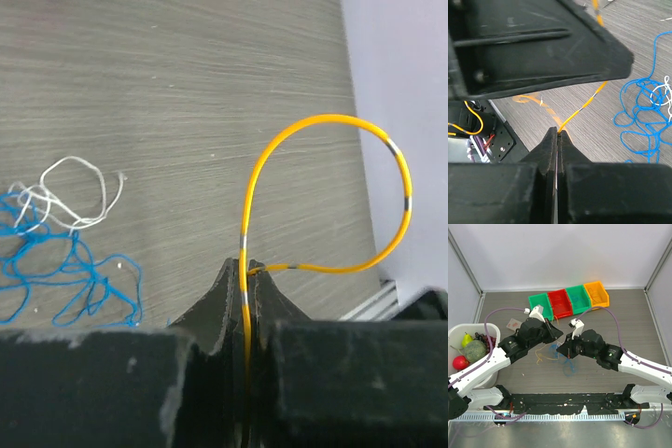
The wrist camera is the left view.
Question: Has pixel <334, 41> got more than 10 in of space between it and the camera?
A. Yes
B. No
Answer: A

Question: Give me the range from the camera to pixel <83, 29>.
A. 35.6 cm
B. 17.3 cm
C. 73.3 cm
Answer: A

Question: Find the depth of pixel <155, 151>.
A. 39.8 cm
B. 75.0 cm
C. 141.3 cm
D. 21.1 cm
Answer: A

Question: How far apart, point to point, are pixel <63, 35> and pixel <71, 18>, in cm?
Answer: 2.0 cm

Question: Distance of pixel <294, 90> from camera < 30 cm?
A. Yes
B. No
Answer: B

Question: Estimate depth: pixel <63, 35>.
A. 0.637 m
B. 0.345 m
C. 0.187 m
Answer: B

